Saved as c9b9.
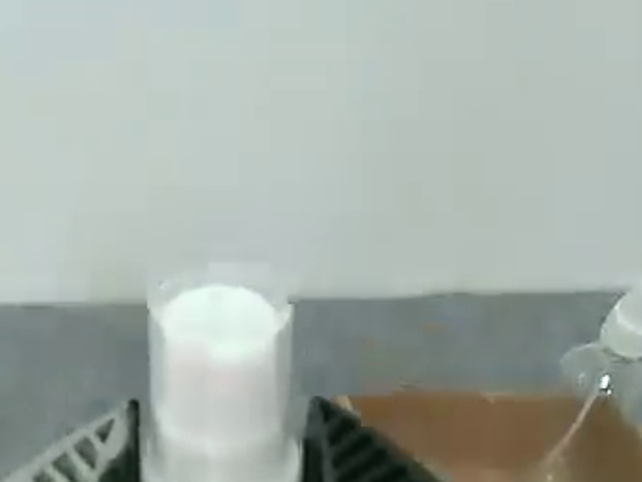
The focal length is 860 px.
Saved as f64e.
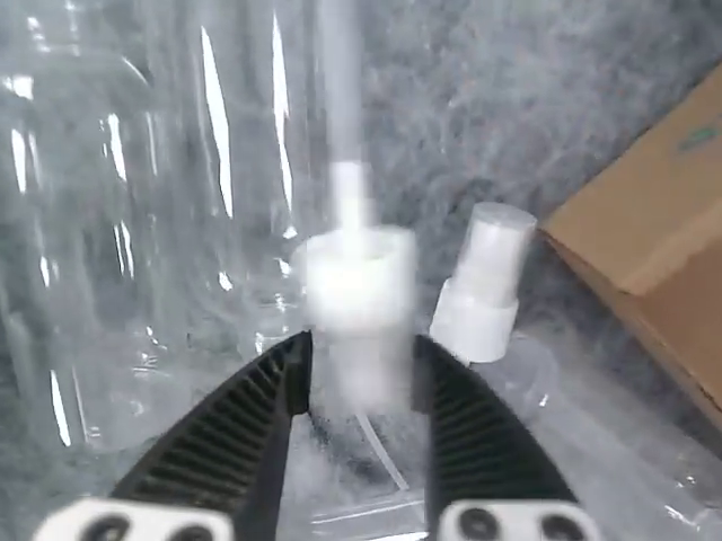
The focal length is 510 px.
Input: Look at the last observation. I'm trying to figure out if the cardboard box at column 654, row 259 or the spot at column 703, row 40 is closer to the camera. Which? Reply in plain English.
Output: The cardboard box at column 654, row 259 is the nearer one.
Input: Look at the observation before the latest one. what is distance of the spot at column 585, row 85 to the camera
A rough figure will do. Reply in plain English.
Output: The spot at column 585, row 85 sits about 0.57 m away.
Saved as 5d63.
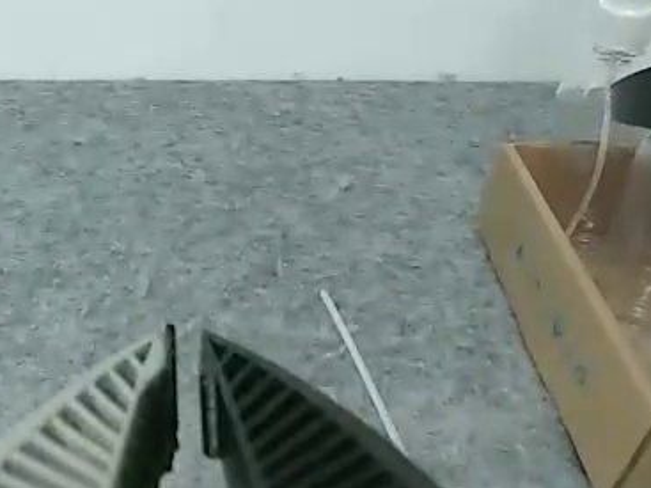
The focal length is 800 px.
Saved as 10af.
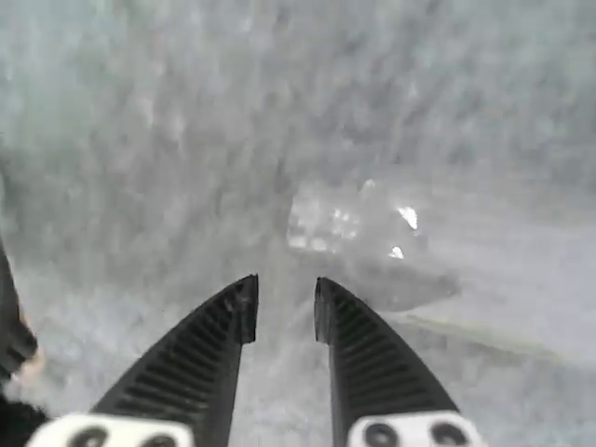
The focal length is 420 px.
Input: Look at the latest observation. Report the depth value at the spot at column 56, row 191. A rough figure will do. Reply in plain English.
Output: It's roughly 0.15 m from the lens.
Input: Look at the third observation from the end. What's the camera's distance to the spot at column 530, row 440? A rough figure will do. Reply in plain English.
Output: Maybe 0.09 m.
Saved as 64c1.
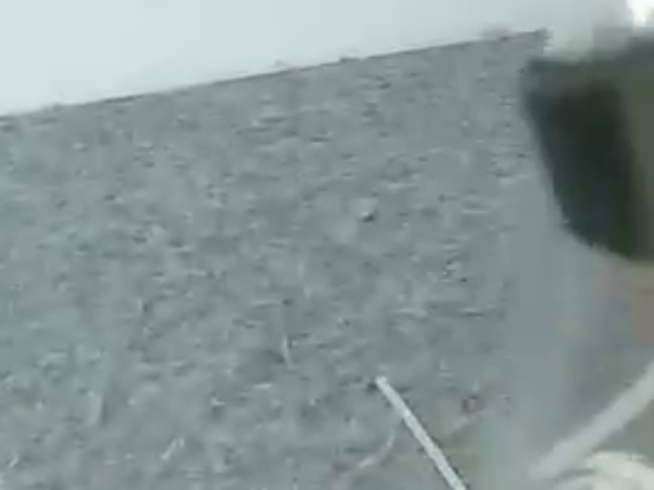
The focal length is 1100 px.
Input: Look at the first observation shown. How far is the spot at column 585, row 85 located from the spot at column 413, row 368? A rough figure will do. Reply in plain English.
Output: Straight line: 0.21 m.
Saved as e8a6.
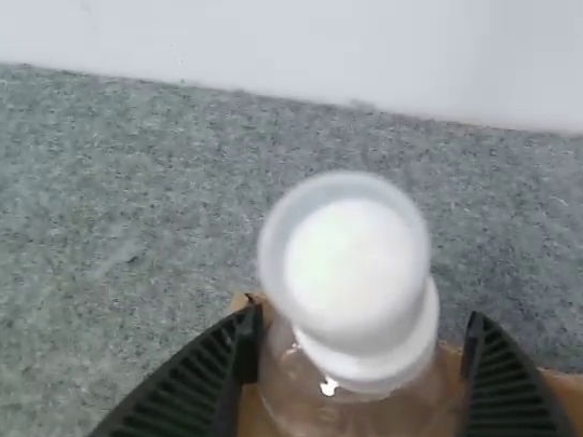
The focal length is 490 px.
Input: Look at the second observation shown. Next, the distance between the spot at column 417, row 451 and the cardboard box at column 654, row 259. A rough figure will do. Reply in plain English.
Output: I get 0.11 m.
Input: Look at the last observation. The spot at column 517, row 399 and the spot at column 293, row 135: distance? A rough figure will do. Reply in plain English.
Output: I'd say 0.25 m.
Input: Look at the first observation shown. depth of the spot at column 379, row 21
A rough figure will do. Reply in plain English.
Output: About 0.50 m from the camera.
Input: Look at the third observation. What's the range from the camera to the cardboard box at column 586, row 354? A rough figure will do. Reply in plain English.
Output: Somewhere near 0.30 m.
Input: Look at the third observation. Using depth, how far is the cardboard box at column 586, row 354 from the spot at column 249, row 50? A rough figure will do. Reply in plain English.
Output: Approximately 0.29 m.
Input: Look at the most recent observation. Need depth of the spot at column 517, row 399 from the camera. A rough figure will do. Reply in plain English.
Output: About 0.09 m from the camera.
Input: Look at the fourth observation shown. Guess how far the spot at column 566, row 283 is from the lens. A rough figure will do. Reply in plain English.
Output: Close to 0.13 m.
